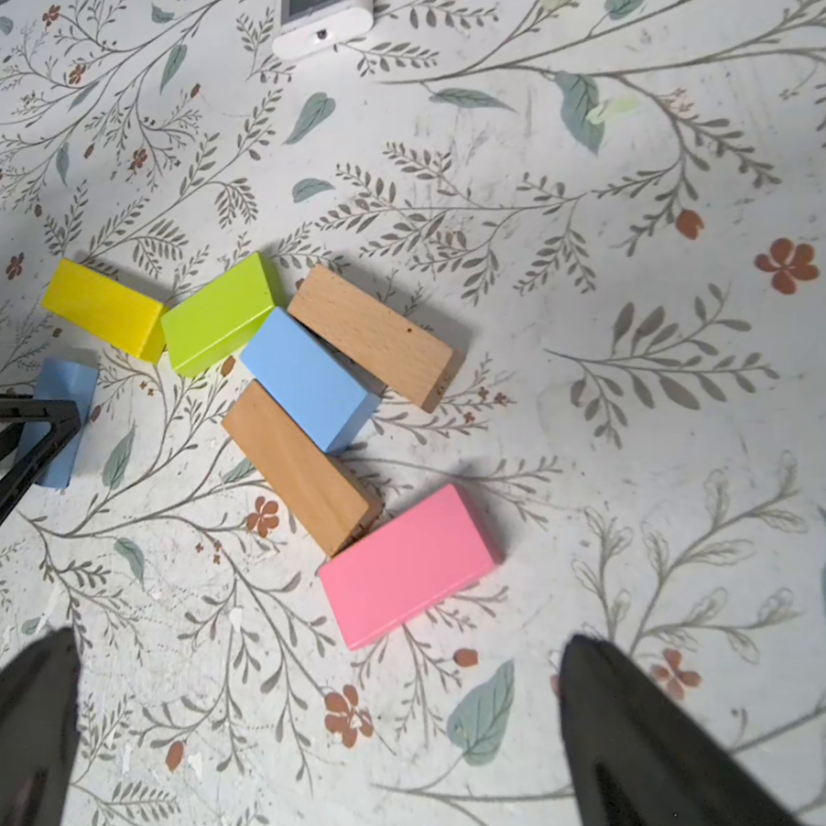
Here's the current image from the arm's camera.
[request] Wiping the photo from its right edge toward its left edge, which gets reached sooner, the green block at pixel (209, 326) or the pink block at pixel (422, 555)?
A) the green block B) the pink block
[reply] B
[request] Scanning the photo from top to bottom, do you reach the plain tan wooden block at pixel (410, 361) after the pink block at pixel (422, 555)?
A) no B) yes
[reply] A
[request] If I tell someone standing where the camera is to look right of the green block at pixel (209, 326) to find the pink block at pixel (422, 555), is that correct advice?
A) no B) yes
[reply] B
